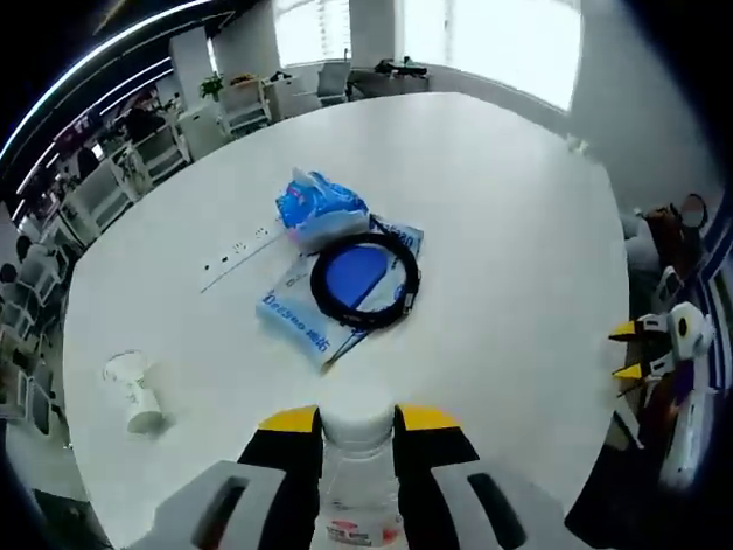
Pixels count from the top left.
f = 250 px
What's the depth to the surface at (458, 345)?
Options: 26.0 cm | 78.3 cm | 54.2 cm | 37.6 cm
26.0 cm
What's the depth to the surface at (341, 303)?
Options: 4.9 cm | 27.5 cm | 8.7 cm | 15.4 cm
27.5 cm
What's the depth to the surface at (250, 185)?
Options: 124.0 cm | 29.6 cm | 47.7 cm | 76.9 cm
47.7 cm
